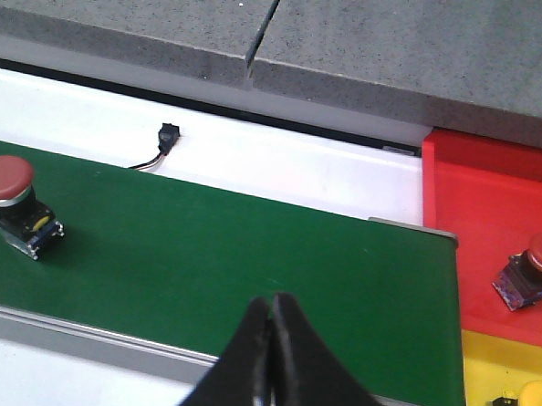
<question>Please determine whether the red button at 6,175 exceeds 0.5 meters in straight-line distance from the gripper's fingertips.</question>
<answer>no</answer>
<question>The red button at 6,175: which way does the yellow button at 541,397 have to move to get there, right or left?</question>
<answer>left</answer>
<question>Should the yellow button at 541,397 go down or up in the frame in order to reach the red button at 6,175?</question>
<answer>up</answer>
